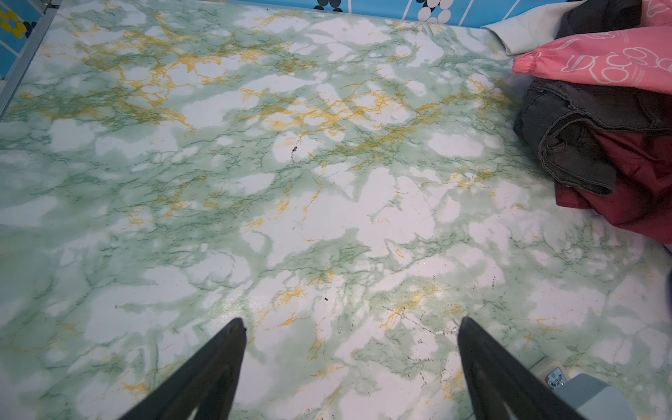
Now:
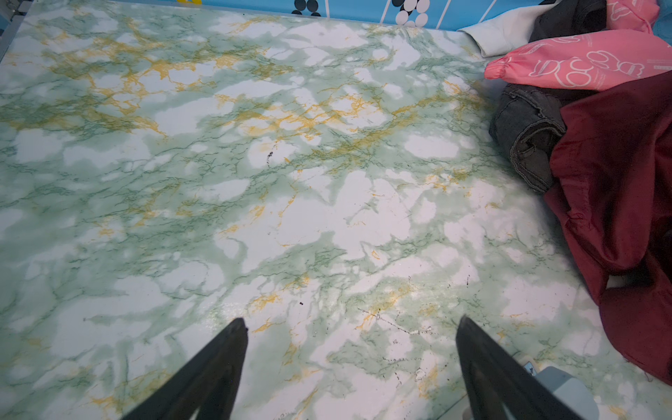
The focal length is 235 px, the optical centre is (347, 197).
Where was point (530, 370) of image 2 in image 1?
[559, 376]
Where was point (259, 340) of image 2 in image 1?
[285, 334]
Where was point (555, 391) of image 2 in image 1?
[592, 398]
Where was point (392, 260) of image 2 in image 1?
[417, 258]
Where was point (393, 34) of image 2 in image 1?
[416, 30]
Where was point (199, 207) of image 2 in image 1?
[226, 200]
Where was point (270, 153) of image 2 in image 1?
[294, 148]
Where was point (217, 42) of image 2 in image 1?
[242, 37]
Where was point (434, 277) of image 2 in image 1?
[459, 277]
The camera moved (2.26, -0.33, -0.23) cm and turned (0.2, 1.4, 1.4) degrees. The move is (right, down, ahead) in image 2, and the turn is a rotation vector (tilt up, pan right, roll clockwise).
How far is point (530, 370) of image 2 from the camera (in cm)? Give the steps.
Match in image 1: (559, 376)
Lens distortion: small, but non-square pixels can throw off triangulation
Estimated depth ≈ 24.9 cm
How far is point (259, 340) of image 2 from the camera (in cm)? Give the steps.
Match in image 1: (285, 334)
Lens distortion: small, but non-square pixels can throw off triangulation
Estimated depth ≈ 23.1 cm
